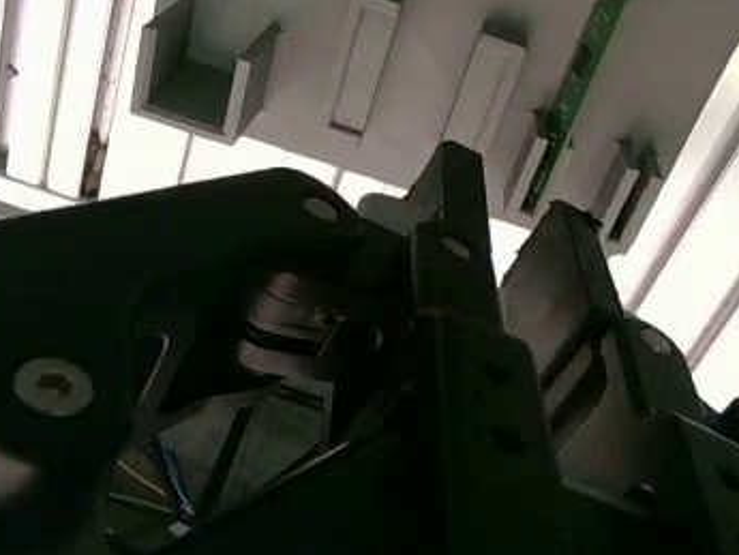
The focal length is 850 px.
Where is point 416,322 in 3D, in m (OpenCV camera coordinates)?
(0.006, 0.005, 0.101)

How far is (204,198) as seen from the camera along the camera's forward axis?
10.6cm

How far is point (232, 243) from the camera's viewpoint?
102 millimetres

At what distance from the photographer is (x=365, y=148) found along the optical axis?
0.34 meters

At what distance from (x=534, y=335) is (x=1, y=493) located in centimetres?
9.2

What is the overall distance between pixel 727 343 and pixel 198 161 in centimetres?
24.9

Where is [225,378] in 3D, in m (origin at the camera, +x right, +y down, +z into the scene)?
(-0.018, 0.013, 0.109)

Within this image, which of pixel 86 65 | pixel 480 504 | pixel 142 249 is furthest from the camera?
pixel 86 65

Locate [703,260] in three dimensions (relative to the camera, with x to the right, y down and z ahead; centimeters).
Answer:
(14.4, -0.7, 35.4)

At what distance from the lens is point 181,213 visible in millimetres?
102

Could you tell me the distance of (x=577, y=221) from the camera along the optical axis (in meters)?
0.15

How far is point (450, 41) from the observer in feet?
1.02

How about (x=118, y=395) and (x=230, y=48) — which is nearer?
(x=118, y=395)

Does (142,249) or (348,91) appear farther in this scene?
(348,91)

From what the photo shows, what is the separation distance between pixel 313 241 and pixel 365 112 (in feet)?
0.73

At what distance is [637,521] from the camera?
0.293 feet

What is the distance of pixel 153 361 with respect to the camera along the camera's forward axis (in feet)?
0.32

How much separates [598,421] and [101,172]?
1.013ft

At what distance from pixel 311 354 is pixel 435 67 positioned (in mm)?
225

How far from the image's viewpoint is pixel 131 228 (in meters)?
0.10

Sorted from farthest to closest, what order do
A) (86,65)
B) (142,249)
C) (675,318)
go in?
(675,318), (86,65), (142,249)

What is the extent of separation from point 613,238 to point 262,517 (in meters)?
0.27

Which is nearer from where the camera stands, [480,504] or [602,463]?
[480,504]
